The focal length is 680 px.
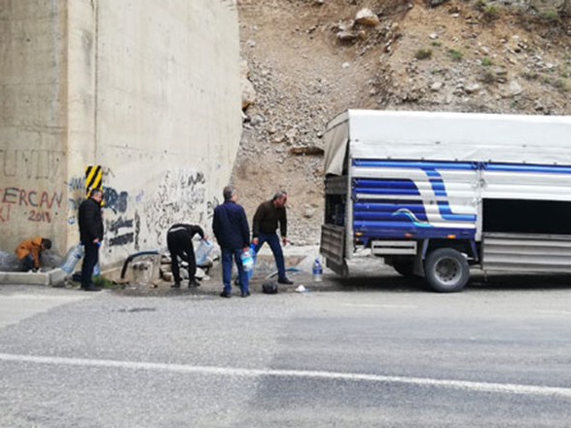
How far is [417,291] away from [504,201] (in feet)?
8.61

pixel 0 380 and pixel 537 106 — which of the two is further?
pixel 537 106

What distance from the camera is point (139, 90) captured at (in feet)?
47.4

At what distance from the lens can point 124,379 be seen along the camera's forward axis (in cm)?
577

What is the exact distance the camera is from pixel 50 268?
11824 mm

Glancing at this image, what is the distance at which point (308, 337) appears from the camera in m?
7.48

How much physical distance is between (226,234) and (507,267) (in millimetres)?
4840

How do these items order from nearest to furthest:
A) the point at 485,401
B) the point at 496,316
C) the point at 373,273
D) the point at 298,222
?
the point at 485,401 → the point at 496,316 → the point at 373,273 → the point at 298,222

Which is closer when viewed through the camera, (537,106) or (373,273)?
(373,273)

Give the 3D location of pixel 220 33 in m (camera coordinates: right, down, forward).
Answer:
(-2.04, -5.65, 21.23)

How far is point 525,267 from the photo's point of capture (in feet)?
38.6

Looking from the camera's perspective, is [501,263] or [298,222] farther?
[298,222]

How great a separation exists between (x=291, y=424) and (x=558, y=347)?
3636 mm

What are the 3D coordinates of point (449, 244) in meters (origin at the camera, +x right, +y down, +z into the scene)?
(2.84, 0.53, 11.91)

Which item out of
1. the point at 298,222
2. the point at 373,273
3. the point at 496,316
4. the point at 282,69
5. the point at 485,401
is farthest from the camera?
the point at 282,69

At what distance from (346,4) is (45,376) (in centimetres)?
2920

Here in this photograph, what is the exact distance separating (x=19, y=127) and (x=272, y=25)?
21.7 metres

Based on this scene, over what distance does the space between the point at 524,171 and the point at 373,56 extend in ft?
58.3

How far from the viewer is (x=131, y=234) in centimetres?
1386

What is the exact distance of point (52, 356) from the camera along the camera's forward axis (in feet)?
21.4

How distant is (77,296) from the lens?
10604 mm

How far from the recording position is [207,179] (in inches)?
772

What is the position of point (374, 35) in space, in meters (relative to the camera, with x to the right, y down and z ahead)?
(3.81, -7.71, 29.56)
